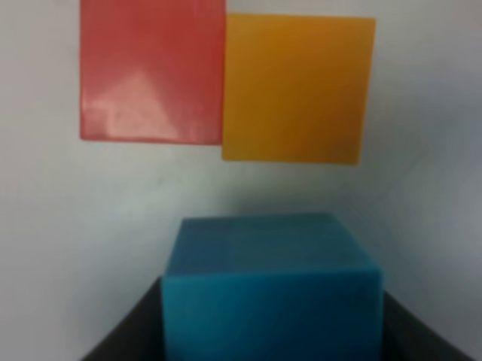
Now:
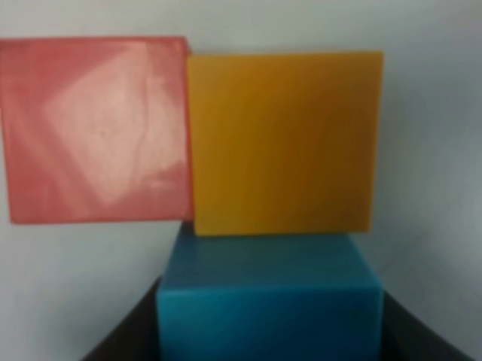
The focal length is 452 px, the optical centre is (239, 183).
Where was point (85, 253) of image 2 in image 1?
[137, 184]
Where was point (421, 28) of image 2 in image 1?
out of view
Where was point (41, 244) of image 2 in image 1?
[101, 177]
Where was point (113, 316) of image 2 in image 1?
[162, 237]
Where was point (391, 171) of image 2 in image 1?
[388, 105]
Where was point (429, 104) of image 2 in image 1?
[416, 48]
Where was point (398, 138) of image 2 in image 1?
[392, 77]
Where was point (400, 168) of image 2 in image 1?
[395, 102]
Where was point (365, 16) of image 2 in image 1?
out of view
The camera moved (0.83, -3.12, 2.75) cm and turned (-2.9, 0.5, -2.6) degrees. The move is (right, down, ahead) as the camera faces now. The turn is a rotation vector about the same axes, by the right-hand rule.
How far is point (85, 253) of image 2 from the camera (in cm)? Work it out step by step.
In image 1: (137, 184)
Lens distortion: small
Corrected for the turn = (137, 184) rotated by (2.9, -0.5, 2.6) degrees = (133, 156)
Shift in y = 156 - 253 = -97 px
Pixels from centre = 156 - 183 = -27 px
Depth = (focal length * move down - pixels from centre * move ahead) / shift = (452 * (-3.12) - (-27) * 2.75) / (-97) = (-1410.24 - (-74.25)) / (-97) = -1335.99 / (-97) = 13.8 cm
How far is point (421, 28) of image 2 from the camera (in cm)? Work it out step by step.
In image 1: out of view, so can't triangulate
Depth by eye: about 13.7 cm
